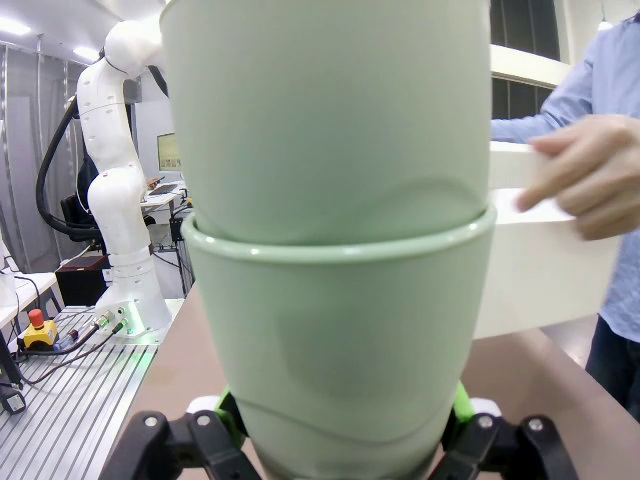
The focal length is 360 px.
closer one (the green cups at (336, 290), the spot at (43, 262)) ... The green cups at (336, 290).
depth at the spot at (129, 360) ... 69 cm.
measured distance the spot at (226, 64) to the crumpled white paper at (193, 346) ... No crumpled white paper in this image.
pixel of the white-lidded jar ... Can't see any white-lidded jar.
